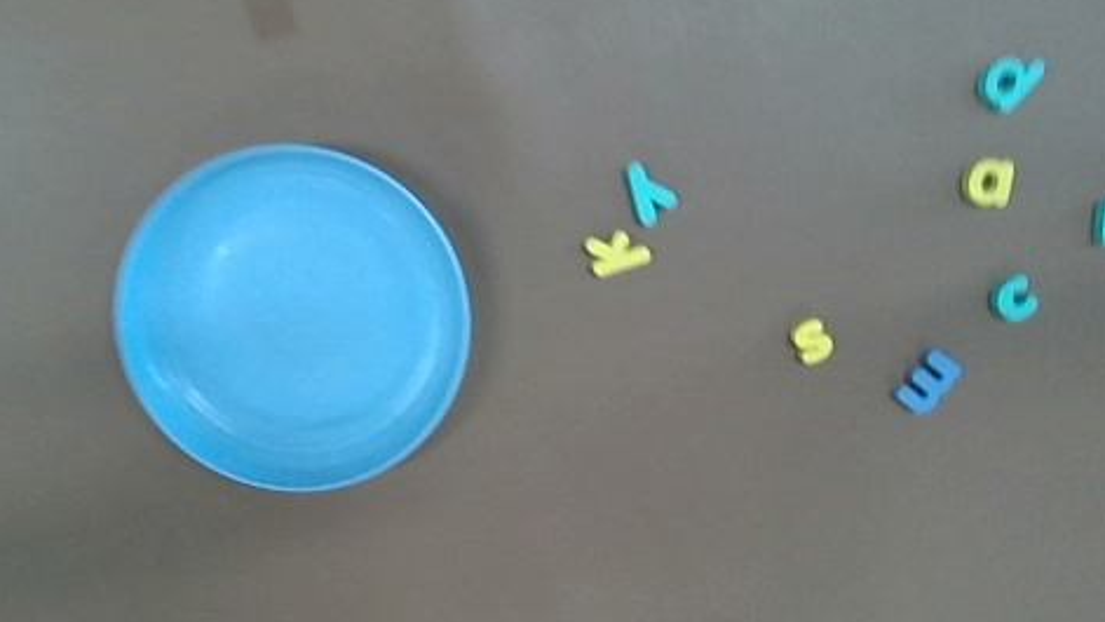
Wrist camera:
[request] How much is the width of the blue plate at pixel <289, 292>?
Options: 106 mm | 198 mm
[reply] 198 mm
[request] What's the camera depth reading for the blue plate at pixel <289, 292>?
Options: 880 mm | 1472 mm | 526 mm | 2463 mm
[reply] 526 mm
